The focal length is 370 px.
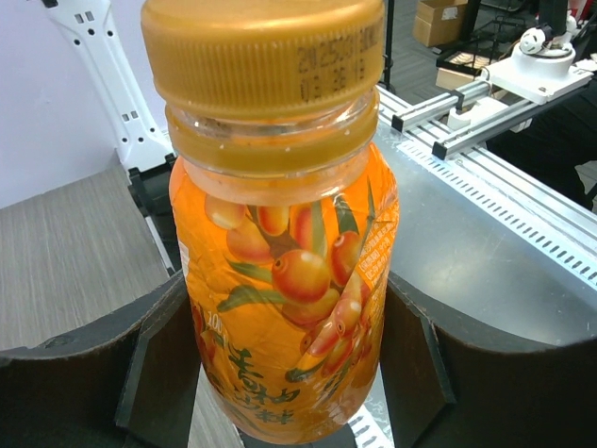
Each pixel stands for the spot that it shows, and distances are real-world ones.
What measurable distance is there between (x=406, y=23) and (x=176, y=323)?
4059 millimetres

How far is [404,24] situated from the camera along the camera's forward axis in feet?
11.454

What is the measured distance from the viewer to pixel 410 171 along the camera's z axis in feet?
2.162

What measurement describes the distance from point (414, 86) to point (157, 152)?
257.0 centimetres

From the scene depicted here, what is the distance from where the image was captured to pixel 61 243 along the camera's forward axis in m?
0.596

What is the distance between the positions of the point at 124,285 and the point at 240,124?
1.748ft

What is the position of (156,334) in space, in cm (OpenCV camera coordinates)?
(-3.4, 2.6, 8.8)

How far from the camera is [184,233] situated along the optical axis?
0.088 m

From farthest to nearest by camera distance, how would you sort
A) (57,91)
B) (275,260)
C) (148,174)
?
(57,91) > (148,174) > (275,260)

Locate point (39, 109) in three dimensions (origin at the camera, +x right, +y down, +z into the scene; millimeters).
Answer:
(-449, -197, 634)

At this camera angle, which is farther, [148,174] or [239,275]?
[148,174]

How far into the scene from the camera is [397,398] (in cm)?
10.8

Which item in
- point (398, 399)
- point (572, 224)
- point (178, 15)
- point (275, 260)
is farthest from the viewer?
point (572, 224)

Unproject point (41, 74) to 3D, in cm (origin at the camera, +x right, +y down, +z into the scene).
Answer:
(-42.6, -24.8, 60.6)

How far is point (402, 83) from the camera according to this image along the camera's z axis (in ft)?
8.778

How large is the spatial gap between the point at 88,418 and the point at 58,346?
0.049 ft

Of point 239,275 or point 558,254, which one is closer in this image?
point 239,275

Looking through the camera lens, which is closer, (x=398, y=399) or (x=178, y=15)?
(x=178, y=15)

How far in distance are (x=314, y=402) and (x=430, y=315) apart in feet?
0.134

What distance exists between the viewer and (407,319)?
0.324ft

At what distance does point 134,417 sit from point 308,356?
0.132 feet

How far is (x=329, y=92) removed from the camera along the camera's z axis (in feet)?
0.206

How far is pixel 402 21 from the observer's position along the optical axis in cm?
353.2
